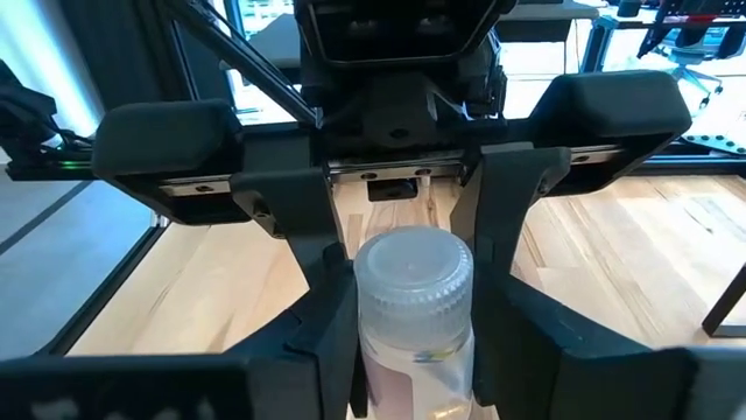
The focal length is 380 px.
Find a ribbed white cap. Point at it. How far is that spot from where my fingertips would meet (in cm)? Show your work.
Where the fingertips would meet: at (417, 275), depth ≈ 10.9 cm
Ribbed white cap: at (413, 263), depth ≈ 10.2 cm
Forward = object depth − fingertip depth = 10.2 − 10.9 = -0.7 cm
Right of the fingertips ≈ -0.2 cm
Down from the fingertips ≈ -0.5 cm
Total distance = √(forward² + right² + down²) = √((-0.7)² + (-0.2)² + (-0.5)²) = 0.9 cm
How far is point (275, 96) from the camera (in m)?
0.454
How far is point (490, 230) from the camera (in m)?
0.132
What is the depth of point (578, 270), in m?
0.366
